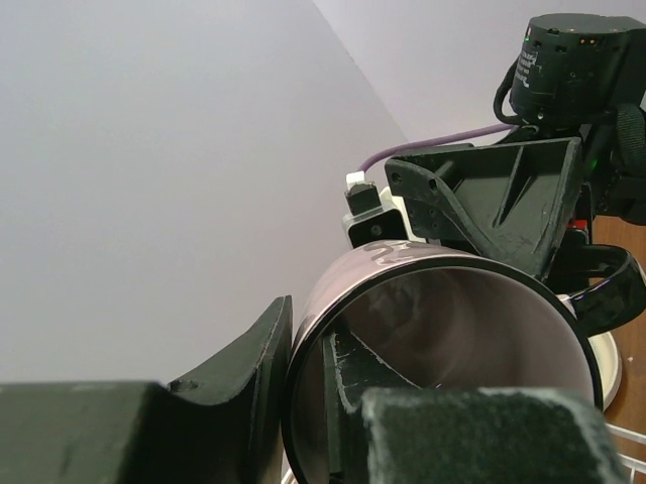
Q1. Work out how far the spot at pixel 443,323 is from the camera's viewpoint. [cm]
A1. 16.7

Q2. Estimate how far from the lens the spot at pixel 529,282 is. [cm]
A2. 11.3

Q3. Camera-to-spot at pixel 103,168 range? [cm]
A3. 48.2

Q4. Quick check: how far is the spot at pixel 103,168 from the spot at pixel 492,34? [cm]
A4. 63.5

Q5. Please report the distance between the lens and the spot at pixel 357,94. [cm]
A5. 80.9

